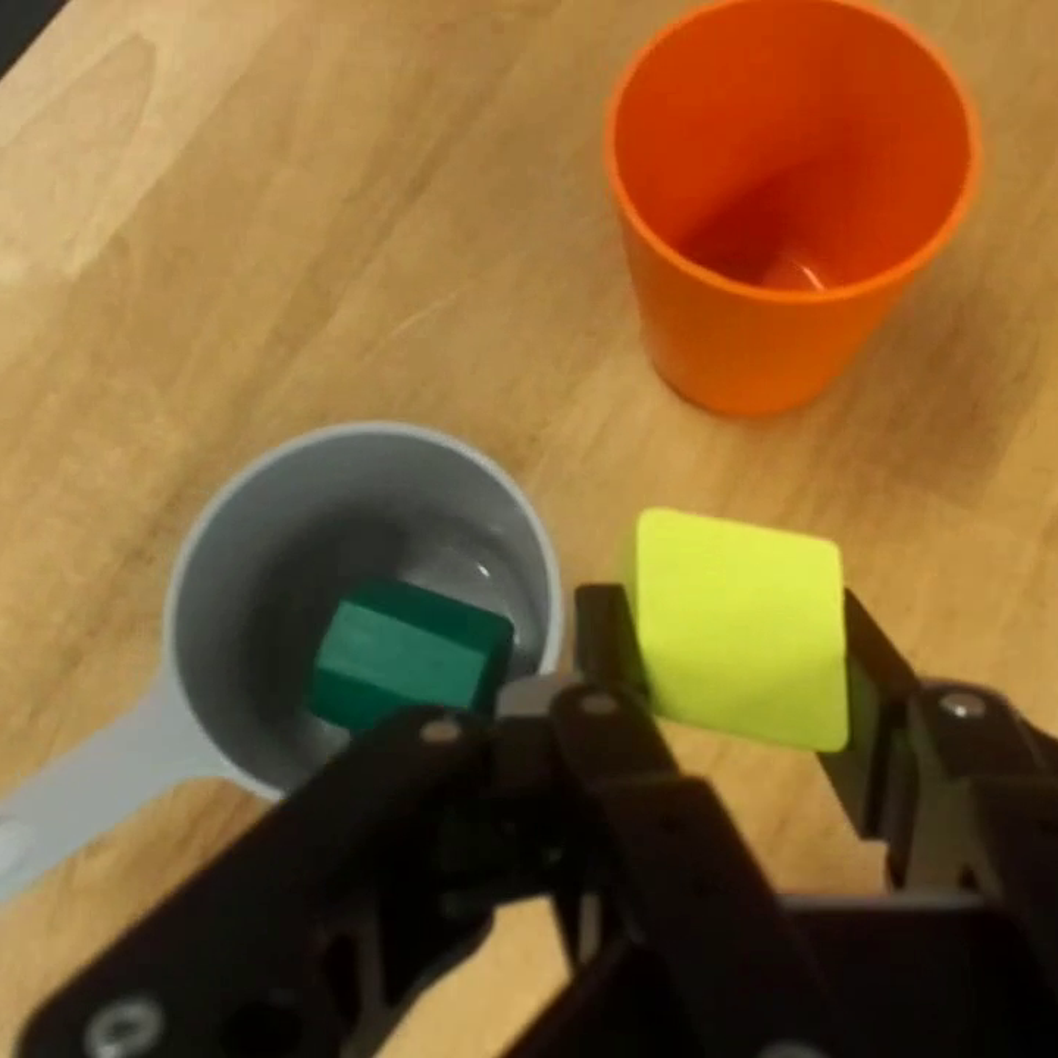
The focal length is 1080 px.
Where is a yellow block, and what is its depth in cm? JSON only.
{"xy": [742, 631], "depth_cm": 15.5}
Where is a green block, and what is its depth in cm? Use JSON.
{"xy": [413, 654], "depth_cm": 24.4}
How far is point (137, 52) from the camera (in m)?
0.355
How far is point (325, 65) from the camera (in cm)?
34.7
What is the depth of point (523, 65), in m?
0.340
